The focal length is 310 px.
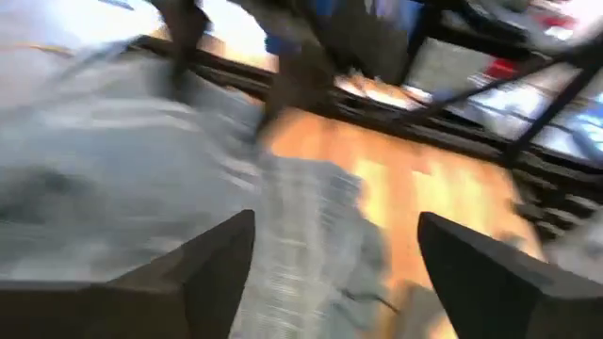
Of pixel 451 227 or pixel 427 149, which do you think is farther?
pixel 427 149

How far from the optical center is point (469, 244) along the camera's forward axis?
0.078 meters

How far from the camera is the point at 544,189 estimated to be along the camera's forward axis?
1.874 ft

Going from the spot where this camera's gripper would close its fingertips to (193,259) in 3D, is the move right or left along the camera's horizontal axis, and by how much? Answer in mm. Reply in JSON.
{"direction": "left", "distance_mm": 35}

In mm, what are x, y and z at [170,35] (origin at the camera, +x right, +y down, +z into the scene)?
(-92, -95, 208)

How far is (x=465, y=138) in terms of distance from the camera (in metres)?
0.573

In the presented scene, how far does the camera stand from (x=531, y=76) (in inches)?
18.15

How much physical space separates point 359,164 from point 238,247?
42.6cm

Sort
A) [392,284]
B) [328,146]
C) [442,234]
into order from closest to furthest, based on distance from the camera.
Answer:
1. [442,234]
2. [392,284]
3. [328,146]

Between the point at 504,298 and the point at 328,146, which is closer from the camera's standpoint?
the point at 504,298

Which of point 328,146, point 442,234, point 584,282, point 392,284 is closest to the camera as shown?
point 584,282

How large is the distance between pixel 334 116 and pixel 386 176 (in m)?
0.151

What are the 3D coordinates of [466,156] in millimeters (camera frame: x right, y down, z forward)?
(306, -30, 570)

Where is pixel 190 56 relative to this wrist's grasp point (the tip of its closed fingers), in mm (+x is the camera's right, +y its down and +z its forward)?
(-95, -105, 116)

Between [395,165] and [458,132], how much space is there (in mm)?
171

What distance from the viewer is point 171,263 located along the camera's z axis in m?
0.067

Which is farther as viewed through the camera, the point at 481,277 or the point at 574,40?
the point at 574,40

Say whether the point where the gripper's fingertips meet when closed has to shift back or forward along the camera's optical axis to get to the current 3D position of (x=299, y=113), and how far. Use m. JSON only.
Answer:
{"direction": "forward", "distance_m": 0.446}

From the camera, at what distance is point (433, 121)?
585mm

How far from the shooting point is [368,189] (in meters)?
0.464

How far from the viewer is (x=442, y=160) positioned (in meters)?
0.548

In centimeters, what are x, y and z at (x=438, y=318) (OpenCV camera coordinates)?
(15.2, 16.6, 34.2)

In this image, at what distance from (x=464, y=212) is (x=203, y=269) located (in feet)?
1.603

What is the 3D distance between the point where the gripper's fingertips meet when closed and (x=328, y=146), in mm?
409

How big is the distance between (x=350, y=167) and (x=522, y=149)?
34.2 centimetres

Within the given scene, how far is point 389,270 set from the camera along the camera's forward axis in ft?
1.221

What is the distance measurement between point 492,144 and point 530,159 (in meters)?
0.082
